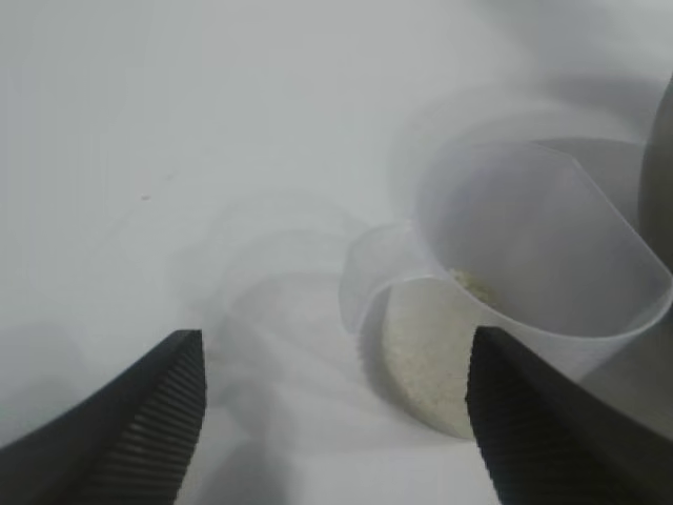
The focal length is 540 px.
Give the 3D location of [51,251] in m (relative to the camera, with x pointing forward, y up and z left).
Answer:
(0.218, -0.005, 0.116)

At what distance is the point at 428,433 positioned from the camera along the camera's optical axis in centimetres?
18.7

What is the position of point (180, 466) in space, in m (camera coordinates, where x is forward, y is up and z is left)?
(0.107, -0.044, 0.032)

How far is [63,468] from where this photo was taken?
0.225 ft

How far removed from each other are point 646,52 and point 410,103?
198mm

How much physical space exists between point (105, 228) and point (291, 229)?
0.077 metres

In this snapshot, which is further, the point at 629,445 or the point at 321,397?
the point at 321,397

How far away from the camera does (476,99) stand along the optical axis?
32.4 cm

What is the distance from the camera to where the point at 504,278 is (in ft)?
0.764

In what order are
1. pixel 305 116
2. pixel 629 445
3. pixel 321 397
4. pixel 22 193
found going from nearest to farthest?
pixel 629 445
pixel 321 397
pixel 22 193
pixel 305 116

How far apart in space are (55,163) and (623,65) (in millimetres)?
352

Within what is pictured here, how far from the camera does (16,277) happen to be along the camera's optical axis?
0.209 meters

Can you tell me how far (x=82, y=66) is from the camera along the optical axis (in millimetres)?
298

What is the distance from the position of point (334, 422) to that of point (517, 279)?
3.97 inches

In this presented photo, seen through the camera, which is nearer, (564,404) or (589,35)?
(564,404)

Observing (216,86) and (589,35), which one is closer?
(216,86)

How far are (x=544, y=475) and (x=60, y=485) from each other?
69 millimetres

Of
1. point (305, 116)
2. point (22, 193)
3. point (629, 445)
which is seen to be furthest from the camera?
point (305, 116)

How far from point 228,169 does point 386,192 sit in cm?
7.6

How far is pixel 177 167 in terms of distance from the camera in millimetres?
257

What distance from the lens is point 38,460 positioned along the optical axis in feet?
0.233

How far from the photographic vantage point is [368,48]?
346 mm

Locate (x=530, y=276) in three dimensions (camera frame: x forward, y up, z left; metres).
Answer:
(0.233, -0.016, -0.080)
